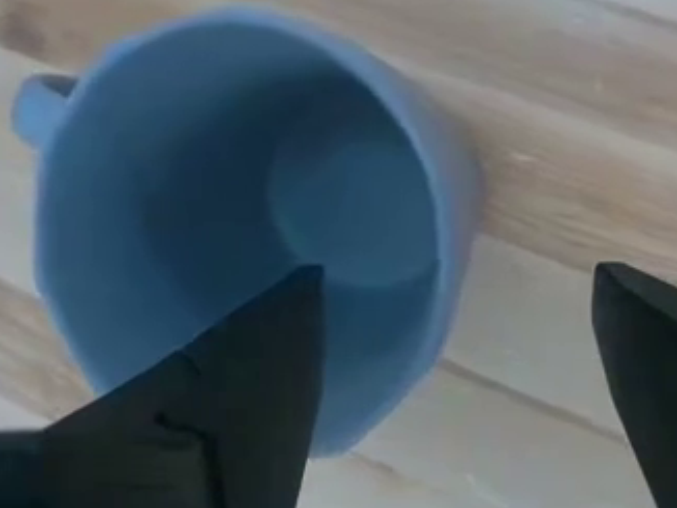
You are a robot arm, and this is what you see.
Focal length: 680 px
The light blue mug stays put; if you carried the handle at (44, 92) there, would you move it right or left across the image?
Right.

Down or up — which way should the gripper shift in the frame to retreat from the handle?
Down.

